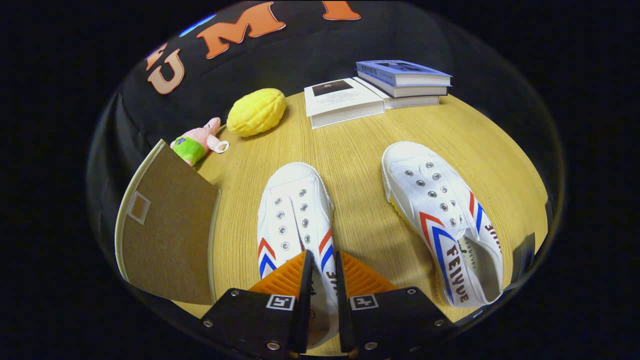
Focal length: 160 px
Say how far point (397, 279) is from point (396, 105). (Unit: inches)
~14.8 in

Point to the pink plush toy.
(197, 143)

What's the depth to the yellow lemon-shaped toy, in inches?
~12.7 in

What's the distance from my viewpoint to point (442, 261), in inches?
~3.7 in

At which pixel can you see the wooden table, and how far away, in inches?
(360, 149), 10.1 in

